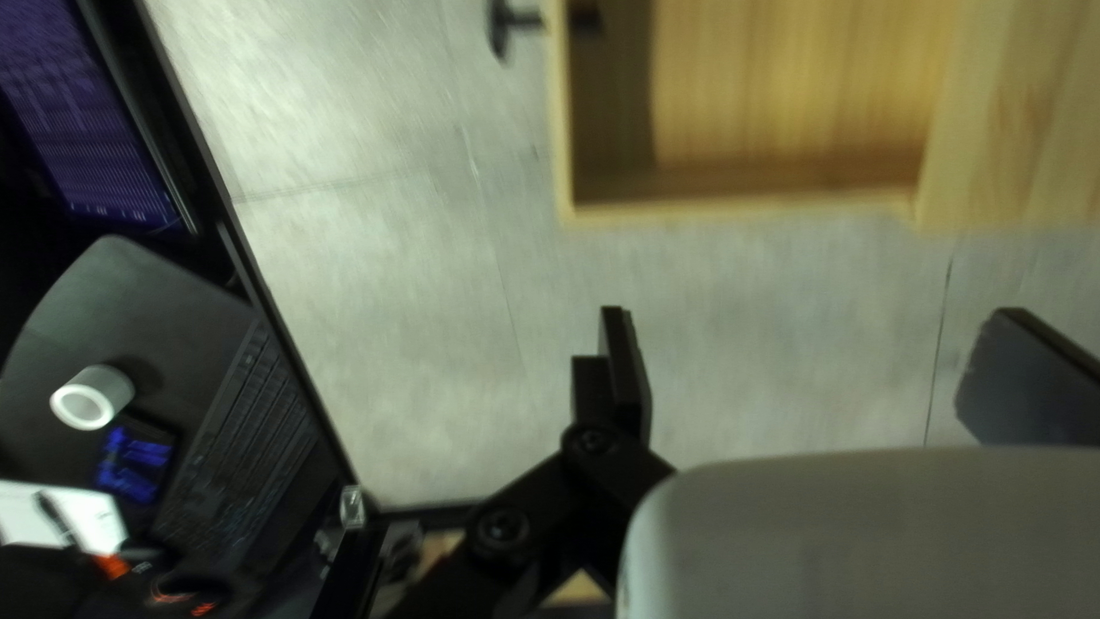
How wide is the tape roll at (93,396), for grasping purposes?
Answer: 8.5 cm
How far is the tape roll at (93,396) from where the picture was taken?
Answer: 69.5 cm
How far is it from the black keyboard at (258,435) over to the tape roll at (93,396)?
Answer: 17.9 cm
